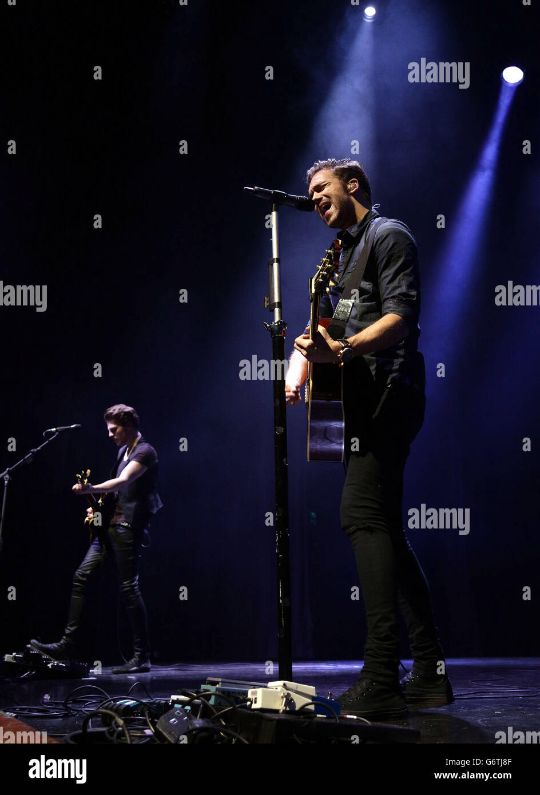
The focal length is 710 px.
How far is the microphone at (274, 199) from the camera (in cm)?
283.0
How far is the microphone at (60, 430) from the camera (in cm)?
475.4
